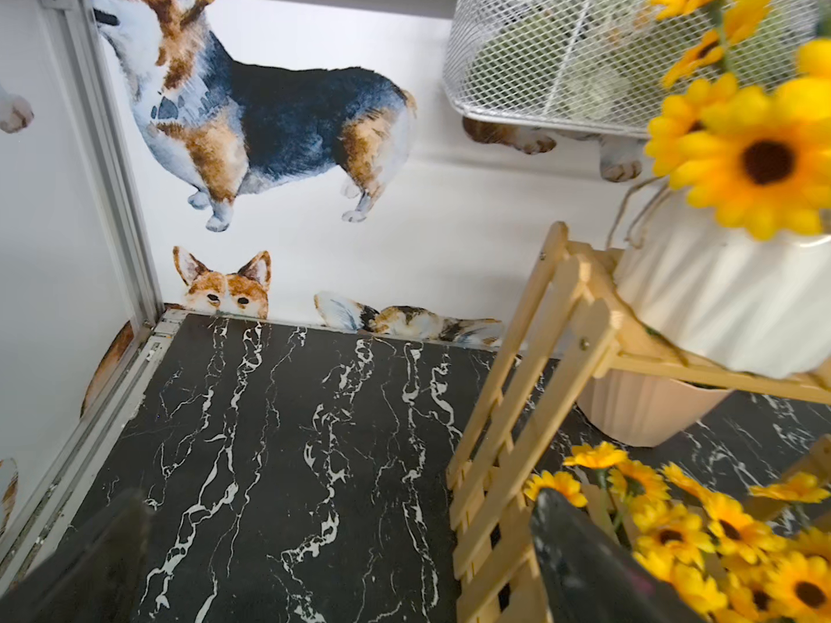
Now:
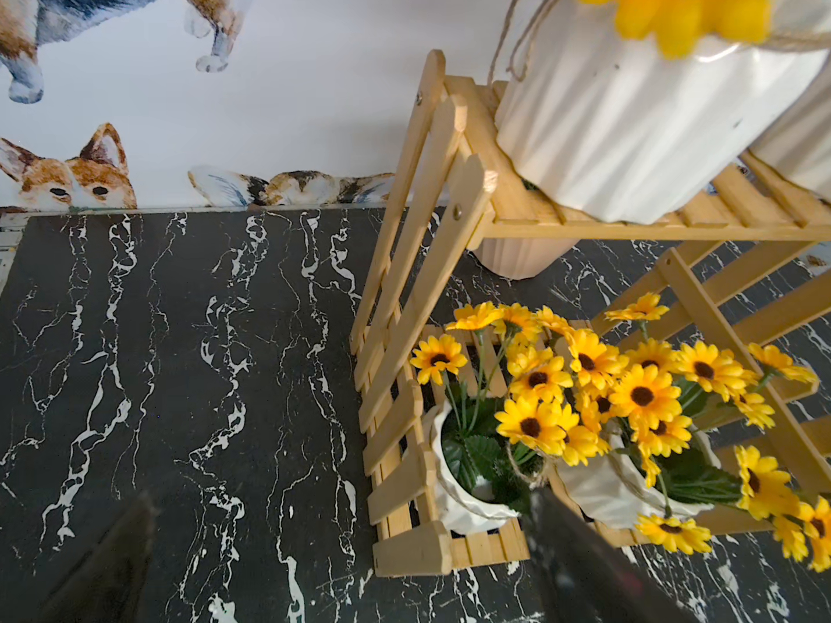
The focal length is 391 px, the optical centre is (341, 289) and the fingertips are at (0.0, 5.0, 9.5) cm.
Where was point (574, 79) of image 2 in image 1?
[687, 250]
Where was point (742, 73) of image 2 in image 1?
out of view
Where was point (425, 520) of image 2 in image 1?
out of view
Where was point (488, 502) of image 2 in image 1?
out of view
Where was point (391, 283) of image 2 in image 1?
[503, 415]
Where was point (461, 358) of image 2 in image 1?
[580, 497]
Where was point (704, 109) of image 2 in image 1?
[811, 282]
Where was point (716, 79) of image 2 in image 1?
[817, 261]
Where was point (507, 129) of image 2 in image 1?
[626, 284]
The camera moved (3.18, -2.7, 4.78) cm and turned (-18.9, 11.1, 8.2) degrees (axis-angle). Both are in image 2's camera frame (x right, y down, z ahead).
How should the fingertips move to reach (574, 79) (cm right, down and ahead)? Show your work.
In image 1: (687, 250)
Lens distortion: small
Corrected for the turn = (687, 250) rotated by (18.9, -11.1, -8.2) degrees = (580, 82)
Disparity in x = 580 − 574 = 6 px, too small to triangulate
Depth ≈ 13.8 cm
Right of the camera ≈ 8.3 cm
Down from the camera ≈ -7.0 cm
Offset = (right, down, depth) − fingertips = (8.3, -7.0, 13.8) − (0.0, 5.0, 9.5) = (8.3, -12.0, 4.3) cm
Between the fingers? no
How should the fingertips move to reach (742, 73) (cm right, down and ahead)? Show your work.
In image 1: out of view, so can't triangulate
Depth ≈ 11.5 cm
Right of the camera ≈ 11.9 cm
Down from the camera ≈ -6.0 cm
Offset = (right, down, depth) − fingertips = (11.9, -6.0, 11.5) − (0.0, 5.0, 9.5) = (11.9, -11.0, 2.0) cm
Between the fingers? no
